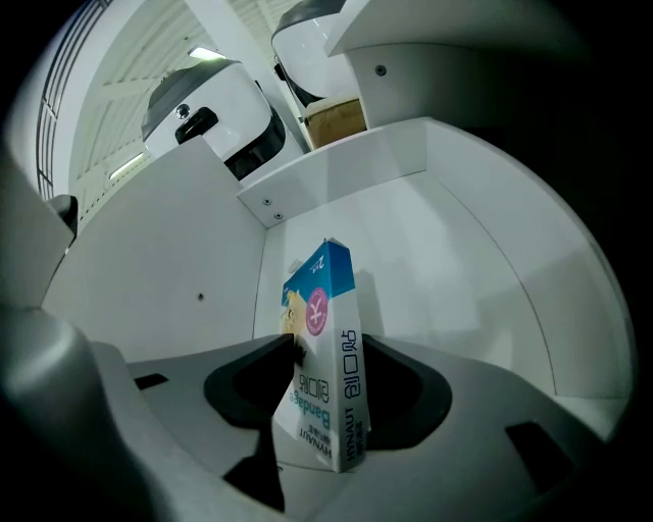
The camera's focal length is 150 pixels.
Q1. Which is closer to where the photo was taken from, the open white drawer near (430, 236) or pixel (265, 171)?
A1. The open white drawer near (430, 236)

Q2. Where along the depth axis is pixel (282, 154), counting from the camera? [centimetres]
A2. 52.9 cm

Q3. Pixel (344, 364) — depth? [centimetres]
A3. 7.0 cm

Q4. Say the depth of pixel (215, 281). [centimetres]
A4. 14.3 cm

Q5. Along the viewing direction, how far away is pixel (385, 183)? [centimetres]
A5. 20.8 cm

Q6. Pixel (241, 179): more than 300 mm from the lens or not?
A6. Yes

